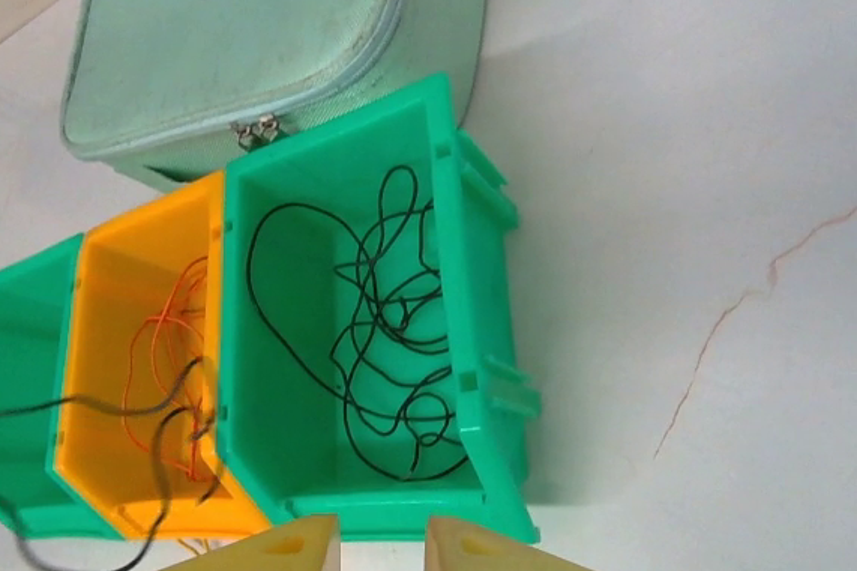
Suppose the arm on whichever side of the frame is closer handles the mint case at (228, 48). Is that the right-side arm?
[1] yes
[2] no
2
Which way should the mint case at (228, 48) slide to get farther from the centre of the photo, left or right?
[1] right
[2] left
2
